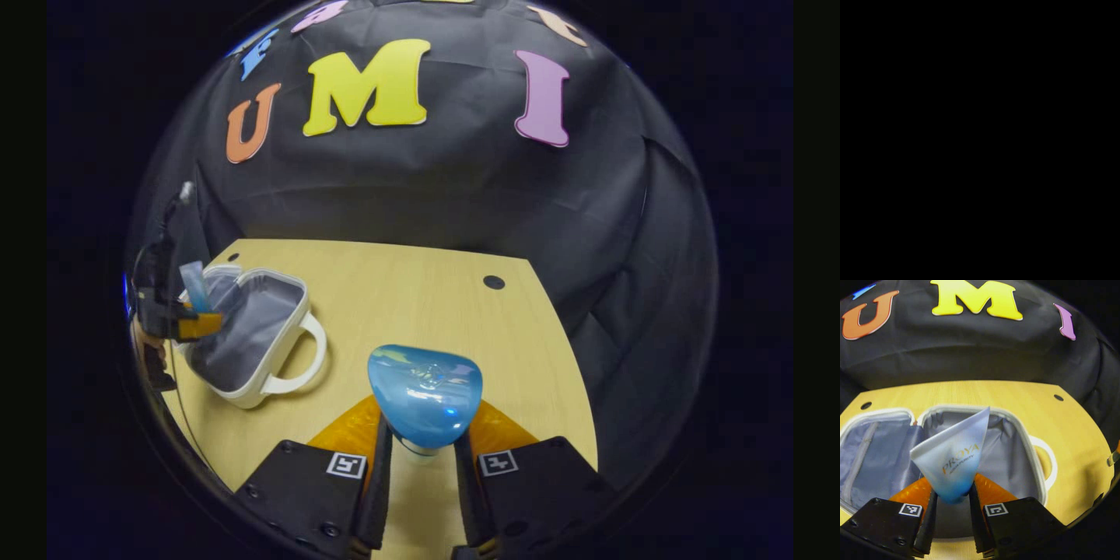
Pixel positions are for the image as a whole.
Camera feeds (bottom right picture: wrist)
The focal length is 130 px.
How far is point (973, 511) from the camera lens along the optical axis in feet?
0.222

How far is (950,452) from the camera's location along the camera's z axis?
0.074m

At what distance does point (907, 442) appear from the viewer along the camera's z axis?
0.558ft

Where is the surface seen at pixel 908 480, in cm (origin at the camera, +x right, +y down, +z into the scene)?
(-9.0, 9.3, 12.4)

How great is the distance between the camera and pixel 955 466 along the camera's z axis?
81 millimetres

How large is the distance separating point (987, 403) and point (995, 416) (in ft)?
0.375

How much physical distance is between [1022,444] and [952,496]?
0.170 m

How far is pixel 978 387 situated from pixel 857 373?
21.28 inches

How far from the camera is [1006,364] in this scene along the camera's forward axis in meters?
0.447

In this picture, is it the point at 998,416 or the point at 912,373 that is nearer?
the point at 998,416

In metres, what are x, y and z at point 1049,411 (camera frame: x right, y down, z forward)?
(0.251, -0.035, 0.391)

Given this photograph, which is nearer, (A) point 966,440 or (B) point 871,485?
(A) point 966,440

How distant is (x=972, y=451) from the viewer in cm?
8.8

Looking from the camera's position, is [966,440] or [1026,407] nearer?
[966,440]

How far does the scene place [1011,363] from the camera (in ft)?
1.459

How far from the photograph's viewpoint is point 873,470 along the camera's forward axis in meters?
0.130

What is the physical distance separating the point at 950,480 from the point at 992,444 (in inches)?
7.49
